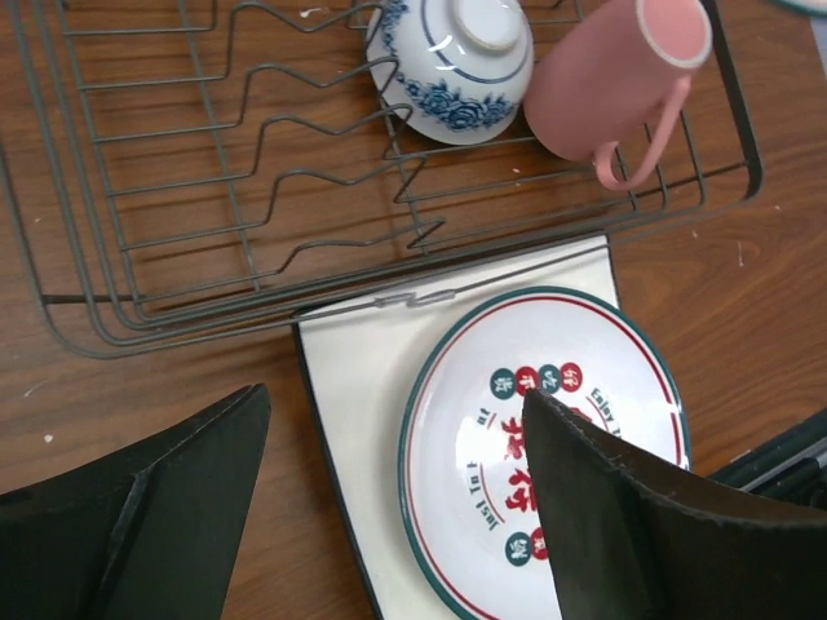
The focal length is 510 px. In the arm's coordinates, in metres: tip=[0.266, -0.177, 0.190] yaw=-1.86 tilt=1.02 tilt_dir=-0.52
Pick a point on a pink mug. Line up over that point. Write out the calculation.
Pink mug: at (627, 63)
Spot straight below the gripper: (325, 392)
Offset right in the picture ≈ 0.165 m
Offset up in the picture ≈ 0.192 m
Picture right, in the arm's axes = (cos(yaw), sin(yaw)) = (cos(-1.86), sin(-1.86)) = (-0.285, -0.958)
Picture up, in the arm's axes = (-sin(yaw), cos(yaw)) = (0.958, -0.285)
Move = offset right × picture right + offset up × picture up = 0.165 × (-0.285, -0.958) + 0.192 × (0.958, -0.285) = (0.137, -0.213) m
Target = tip + move = (0.266, -0.177) + (0.137, -0.213) = (0.403, -0.390) m
Distance to move = √(0.137² + (-0.213)²) = 0.253 m
Already lined up (within 0.02 m)? 0.253 ≥ 0.02, so no
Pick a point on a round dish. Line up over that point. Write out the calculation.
Round dish: at (558, 341)
Spot straight below the gripper: (325, 392)
Offset right in the picture ≈ 0.145 m
Offset up in the picture ≈ 0.031 m
Picture right, in the arm's axes = (cos(yaw), sin(yaw)) = (cos(-1.86), sin(-1.86)) = (-0.285, -0.958)
Picture up, in the arm's axes = (-sin(yaw), cos(yaw)) = (0.958, -0.285)
Move = offset right × picture right + offset up × picture up = 0.145 × (-0.285, -0.958) + 0.031 × (0.958, -0.285) = (-0.012, -0.148) m
Target = tip + move = (0.266, -0.177) + (-0.012, -0.148) = (0.254, -0.325) m
Distance to move = √((-0.012)² + (-0.148)²) = 0.148 m
Already lined up (within 0.02 m)? 0.148 ≥ 0.02, so no
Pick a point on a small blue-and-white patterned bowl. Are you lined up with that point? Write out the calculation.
Small blue-and-white patterned bowl: at (463, 52)
Spot straight below the gripper: (325, 392)
Offset right in the picture ≈ 0.076 m
Offset up in the picture ≈ 0.201 m
Picture right, in the arm's axes = (cos(yaw), sin(yaw)) = (cos(-1.86), sin(-1.86)) = (-0.285, -0.958)
Picture up, in the arm's axes = (-sin(yaw), cos(yaw)) = (0.958, -0.285)
Move = offset right × picture right + offset up × picture up = 0.076 × (-0.285, -0.958) + 0.201 × (0.958, -0.285) = (0.171, -0.130) m
Target = tip + move = (0.266, -0.177) + (0.171, -0.130) = (0.437, -0.307) m
Distance to move = √(0.171² + (-0.130)²) = 0.215 m
Lined up (within 0.02 m)? 0.215 ≥ 0.02, so no
